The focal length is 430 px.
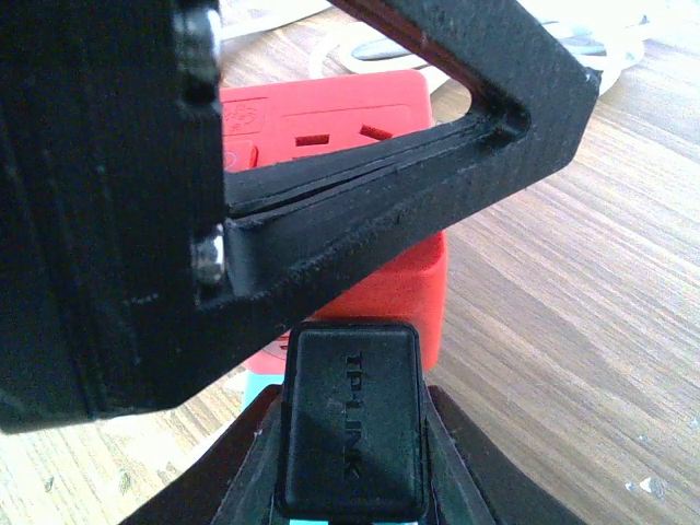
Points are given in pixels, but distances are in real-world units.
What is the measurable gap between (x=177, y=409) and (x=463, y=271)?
4.90 inches

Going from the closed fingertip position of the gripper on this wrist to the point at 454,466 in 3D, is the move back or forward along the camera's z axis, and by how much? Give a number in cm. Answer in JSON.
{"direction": "back", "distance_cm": 2.9}

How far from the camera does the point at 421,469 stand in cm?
7.6

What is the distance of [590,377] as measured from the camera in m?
0.152

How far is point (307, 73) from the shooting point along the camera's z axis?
0.257 metres

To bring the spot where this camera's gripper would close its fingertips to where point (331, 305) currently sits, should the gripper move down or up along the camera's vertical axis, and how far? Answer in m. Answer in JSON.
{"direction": "up", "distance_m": 0.024}

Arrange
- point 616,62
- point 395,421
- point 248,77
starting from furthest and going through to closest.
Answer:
point 248,77 > point 616,62 > point 395,421

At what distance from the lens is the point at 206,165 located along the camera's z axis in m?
0.040

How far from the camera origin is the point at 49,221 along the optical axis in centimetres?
3.3

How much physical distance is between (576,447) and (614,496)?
0.016 m

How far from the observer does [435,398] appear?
8.6 cm

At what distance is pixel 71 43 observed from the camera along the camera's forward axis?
1.15 inches

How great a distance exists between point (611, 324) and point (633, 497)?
0.193 feet

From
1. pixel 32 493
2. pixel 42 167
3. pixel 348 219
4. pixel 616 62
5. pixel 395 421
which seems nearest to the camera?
pixel 42 167

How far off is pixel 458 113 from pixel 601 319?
0.415ft

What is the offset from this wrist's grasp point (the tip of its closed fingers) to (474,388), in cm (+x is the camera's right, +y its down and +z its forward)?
(4.4, 1.2, 5.8)

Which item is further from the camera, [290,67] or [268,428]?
[290,67]

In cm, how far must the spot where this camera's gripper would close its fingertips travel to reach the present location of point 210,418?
8.4

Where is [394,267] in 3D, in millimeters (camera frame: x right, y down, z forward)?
(8, 1, 81)

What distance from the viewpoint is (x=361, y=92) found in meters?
0.100

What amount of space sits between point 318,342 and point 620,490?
11.5 cm

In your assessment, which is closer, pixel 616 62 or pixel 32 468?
pixel 32 468

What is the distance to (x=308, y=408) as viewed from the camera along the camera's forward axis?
0.083 meters

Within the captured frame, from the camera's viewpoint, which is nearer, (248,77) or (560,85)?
(560,85)

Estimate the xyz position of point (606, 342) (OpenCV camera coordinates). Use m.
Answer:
(0.095, 0.029, 0.158)

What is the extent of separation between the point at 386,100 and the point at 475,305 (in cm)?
9.9

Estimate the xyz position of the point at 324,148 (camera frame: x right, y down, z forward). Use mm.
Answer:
(-6, -25, 94)
